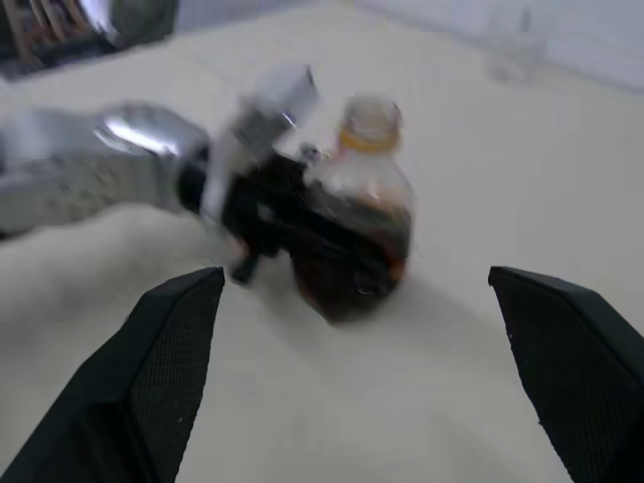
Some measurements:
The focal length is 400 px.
### Can you tell how far the drink near (332, 296) is from the camera, in cm?
26.2 cm.

### Is the point at (71, 214) more in the foreground than the point at (257, 301)? Write 1 for yes and 0 for no.
1

### what is distance of the point at (580, 461) to the camera
Report lengths in cm.
6.9 cm.

### Give me the range from the camera to the point at (588, 367). Report lengths in cm.
6.7 cm.

### What is the distance between the point at (179, 363) and the drink near (332, 296), measured point to point, in cm?
19.3 cm.

### Can you tell how far the point at (192, 364) is from the camera, in cm?
8.0 cm.

